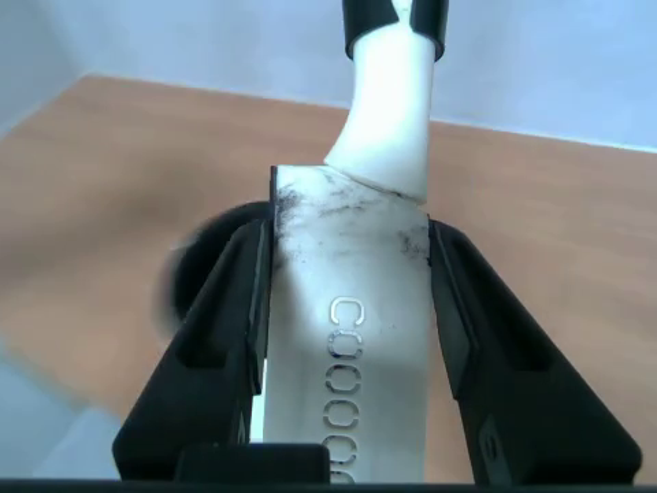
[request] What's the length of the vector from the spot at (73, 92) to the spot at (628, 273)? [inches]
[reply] 45.8 inches.
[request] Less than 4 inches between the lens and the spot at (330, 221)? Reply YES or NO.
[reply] NO.
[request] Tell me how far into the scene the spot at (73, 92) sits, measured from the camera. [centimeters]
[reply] 104.6 centimeters.
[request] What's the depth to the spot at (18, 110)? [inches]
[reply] 37.7 inches.
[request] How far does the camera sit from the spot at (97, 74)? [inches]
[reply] 43.0 inches.
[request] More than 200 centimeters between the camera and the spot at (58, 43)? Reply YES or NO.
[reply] NO.
